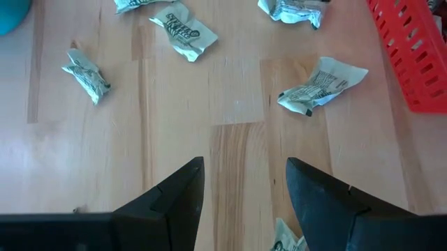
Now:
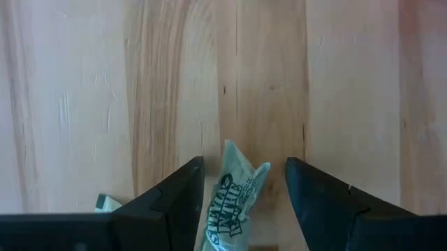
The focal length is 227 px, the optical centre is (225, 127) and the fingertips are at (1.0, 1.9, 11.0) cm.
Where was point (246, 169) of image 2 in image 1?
[291, 238]
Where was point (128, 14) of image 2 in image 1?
[212, 134]
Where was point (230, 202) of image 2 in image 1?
out of view
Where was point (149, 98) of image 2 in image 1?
[224, 185]
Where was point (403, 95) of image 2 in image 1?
[405, 186]
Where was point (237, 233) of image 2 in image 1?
out of view
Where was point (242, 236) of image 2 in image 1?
out of view
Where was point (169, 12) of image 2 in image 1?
[237, 132]
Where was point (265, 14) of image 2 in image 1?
[299, 130]
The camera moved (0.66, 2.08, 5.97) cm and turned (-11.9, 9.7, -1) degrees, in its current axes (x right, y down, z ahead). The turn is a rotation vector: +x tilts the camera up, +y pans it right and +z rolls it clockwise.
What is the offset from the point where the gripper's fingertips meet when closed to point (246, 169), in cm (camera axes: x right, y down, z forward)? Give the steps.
In image 1: (291, 238)
Lens distortion: small, but the parallax is too slight for a reliable depth
Estimated depth: about 10.1 cm
Right of the camera = (x - centre x) * depth / focal length = (246 - 225) * 10.1 / 227 = 0.9 cm
Down from the camera = (y - centre y) * depth / focal length = (169 - 127) * 10.1 / 227 = 1.9 cm
Offset = (right, down, depth) - fingertips = (0.9, 1.9, 10.1) - (1.0, 1.9, 11.0) = (-0.1, 0.0, -0.9) cm
Would the fingertips close on that exact spot? yes
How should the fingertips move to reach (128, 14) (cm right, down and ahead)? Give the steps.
In image 1: (212, 134)
Lens distortion: small
Without the rotation = (212, 134) rotated by (11.9, -9.7, 1) degrees = (172, 85)
Shift in y = 85 - 14 = 71 px
Pixels from centre = 85 - 127 = -42 px
Depth = (focal length * move down - pixels from centre * move ahead) / shift = (227 * 2.08 - (-42) * 5.97) / 71 = (472.16 - (-250.74)) / 71 = 722.9 / 71 = 10.2 cm
Right of the camera = (x - centre x) * depth / focal length = (128 - 225) * 10.2 / 227 = -4.4 cm
Down from the camera = (y - centre y) * depth / focal length = (14 - 127) * 10.2 / 227 = -5.1 cm
Offset = (right, down, depth) - fingertips = (-4.4, -5.1, 10.2) - (1.0, 1.9, 11.0) = (-5.4, -7.0, -0.8) cm
Would the fingertips close on that exact spot? no
